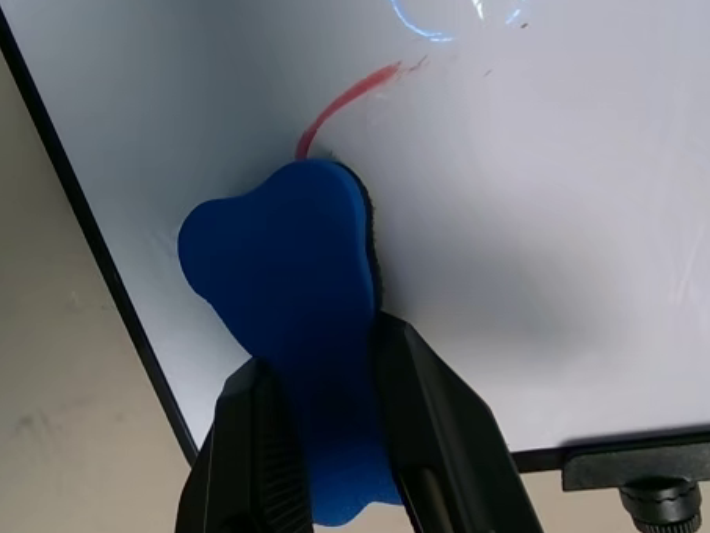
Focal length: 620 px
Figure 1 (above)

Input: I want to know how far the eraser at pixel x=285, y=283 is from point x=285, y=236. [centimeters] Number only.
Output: 1.0
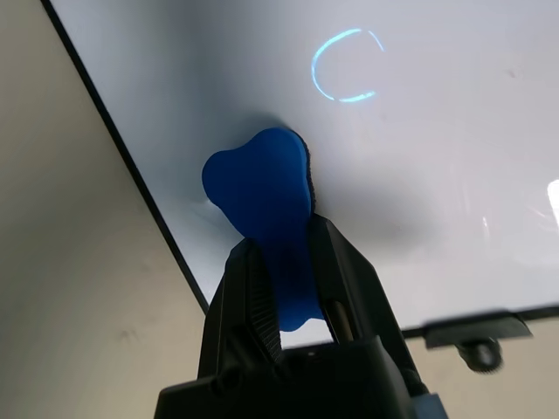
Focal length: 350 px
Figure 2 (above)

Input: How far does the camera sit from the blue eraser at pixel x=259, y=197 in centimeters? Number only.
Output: 12.4
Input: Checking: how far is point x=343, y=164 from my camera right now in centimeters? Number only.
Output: 14.1
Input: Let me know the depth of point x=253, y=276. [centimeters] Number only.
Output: 11.1
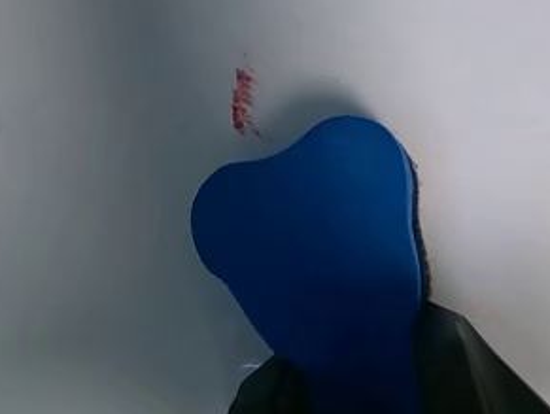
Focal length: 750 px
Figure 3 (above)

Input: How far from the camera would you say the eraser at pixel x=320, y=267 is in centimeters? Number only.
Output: 12.7
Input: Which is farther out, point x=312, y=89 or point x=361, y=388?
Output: point x=312, y=89
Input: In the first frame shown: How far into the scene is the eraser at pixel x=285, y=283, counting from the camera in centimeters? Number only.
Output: 12.7
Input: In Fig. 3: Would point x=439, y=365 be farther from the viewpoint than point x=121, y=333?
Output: No
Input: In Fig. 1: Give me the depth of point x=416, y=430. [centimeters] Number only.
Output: 9.4
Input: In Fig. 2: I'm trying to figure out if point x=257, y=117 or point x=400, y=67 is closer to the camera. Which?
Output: point x=400, y=67
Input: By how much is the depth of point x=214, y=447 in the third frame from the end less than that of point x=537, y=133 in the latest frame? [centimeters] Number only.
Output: 3.8
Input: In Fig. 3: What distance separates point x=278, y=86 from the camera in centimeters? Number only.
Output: 15.1
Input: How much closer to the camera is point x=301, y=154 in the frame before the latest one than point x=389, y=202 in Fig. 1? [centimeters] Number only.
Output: 2.2
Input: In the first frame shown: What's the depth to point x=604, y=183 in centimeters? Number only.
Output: 13.0
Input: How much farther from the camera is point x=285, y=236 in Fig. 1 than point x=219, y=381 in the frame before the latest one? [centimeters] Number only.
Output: 5.5
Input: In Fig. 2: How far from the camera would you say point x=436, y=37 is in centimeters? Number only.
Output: 11.1
